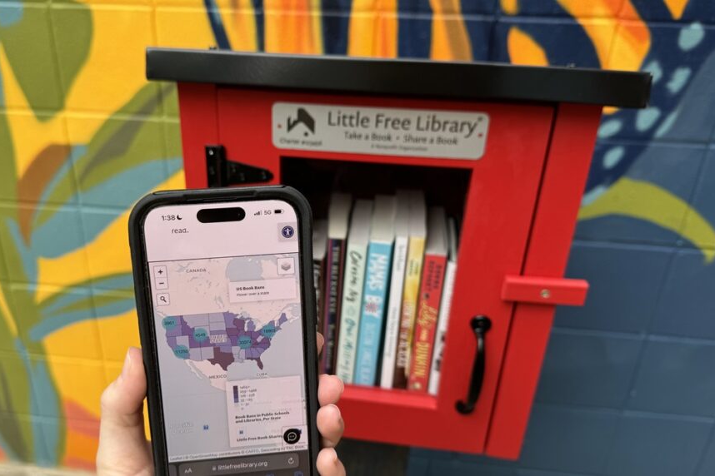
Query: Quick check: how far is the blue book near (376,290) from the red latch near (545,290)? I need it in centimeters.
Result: Roughly 17.4 cm in a straight line.
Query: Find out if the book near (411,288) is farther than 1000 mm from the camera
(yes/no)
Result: No.
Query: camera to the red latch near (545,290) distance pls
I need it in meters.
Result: The camera is 0.688 m from the red latch near (545,290).
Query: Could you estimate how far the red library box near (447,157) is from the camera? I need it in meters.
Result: Somewhere near 0.661 m.
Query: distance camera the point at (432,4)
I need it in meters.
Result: Maybe 0.903 m.
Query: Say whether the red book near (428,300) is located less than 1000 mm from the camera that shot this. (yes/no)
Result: Yes.
